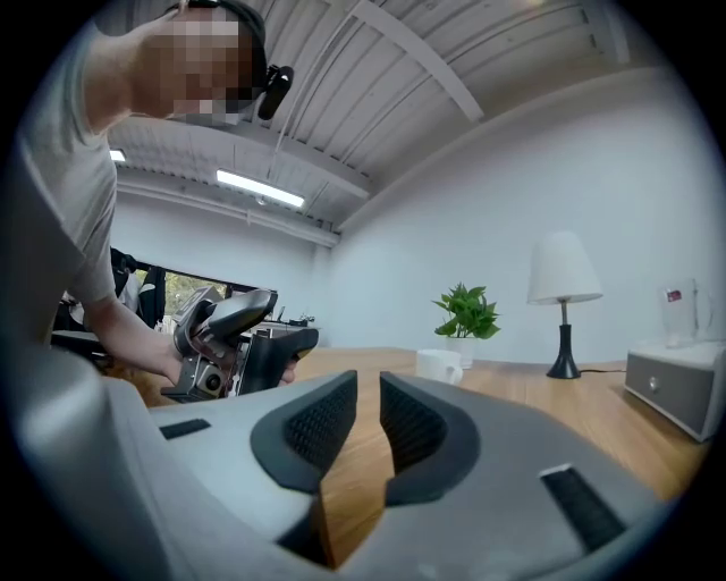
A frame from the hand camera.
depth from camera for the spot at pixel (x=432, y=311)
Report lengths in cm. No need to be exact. ~144 centimeters
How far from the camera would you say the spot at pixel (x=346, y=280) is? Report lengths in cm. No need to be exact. ~279 centimeters
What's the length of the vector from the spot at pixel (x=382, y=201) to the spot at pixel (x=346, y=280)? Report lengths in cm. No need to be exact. ~135 centimeters
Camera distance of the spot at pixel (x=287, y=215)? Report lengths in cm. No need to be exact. ~317 centimeters
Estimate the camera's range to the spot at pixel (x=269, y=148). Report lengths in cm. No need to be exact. ~156 centimeters
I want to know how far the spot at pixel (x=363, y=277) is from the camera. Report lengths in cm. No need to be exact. ~239 centimeters
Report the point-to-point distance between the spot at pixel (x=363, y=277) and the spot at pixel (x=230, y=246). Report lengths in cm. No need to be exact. ~281 centimeters
